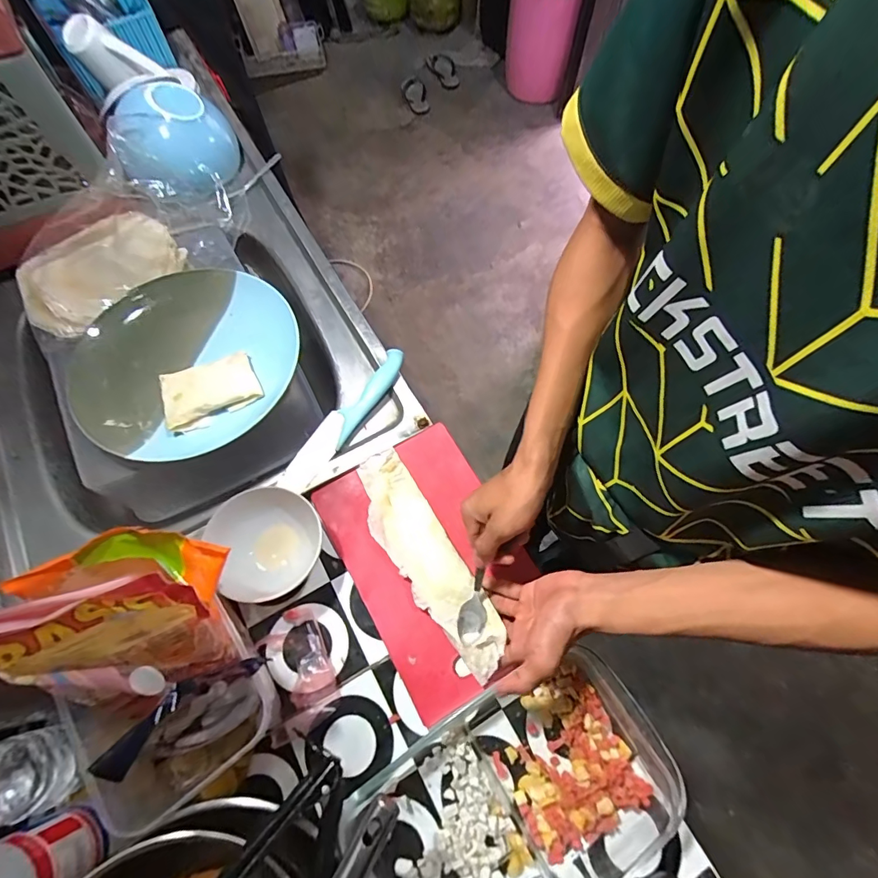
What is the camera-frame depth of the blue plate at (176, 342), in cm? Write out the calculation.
Edge pixels: (65, 366), (296, 366)
Physical size across the view ≈ 28.1 cm
Apparent size = 296 − 65 = 231 px
Focal length ≈ 440 px
Distance = focal length × physical size / apparent size = 440 × 28.1 / 231 = 53.5 cm
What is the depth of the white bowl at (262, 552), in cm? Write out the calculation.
Edge pixels: (202, 540), (322, 540)
Physical size across the view ≈ 13.0 cm
Apparent size = 322 − 202 = 120 px
Distance = focal length × physical size / apparent size = 440 × 13.0 / 120 = 47.7 cm
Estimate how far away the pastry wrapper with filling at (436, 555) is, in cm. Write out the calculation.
Edge pixels: (364, 463), (495, 669)
Physical size across the view ≈ 26.8 cm
Apparent size = √((495 − 364)² + (669 − 463)²) = 244 px
Distance = focal length × physical size / apparent size = 440 × 26.8 / 244 = 48.3 cm
